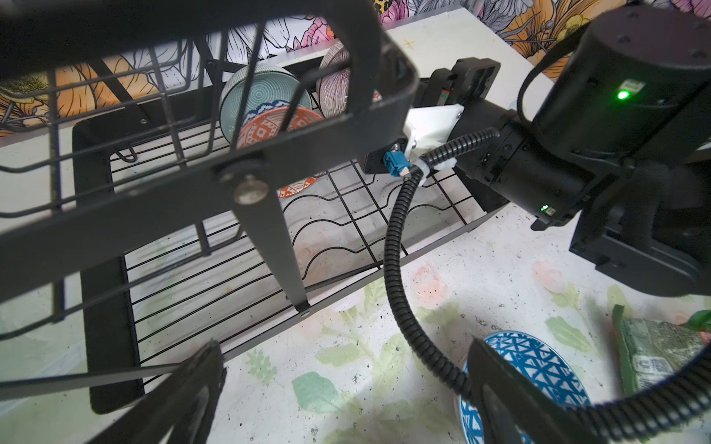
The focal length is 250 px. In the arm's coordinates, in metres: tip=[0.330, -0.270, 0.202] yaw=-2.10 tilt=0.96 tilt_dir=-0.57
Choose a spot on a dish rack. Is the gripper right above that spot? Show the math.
Dish rack: pixel (226, 278)
Going straight down, the gripper lands at: (331, 357)
Gap right in the image ≈ -0.121 m
Gap up in the image ≈ 0.075 m
Image right, in the arm's axes = (cos(yaw), sin(yaw)) = (cos(-2.10), sin(-2.10)) = (-0.505, -0.863)
Image up, in the arm's axes = (-sin(yaw), cos(yaw)) = (0.863, -0.505)
Move = gap right × image right + gap up × image up = -0.121 × (-0.505, -0.863) + 0.075 × (0.863, -0.505) = (0.126, 0.067) m
Target = tip + move = (0.330, -0.270) + (0.126, 0.067) = (0.456, -0.203) m
Distance to move = √(0.126² + 0.067²) = 0.143 m
Lined up (within 0.02 m)? 0.143 ≥ 0.02, so no
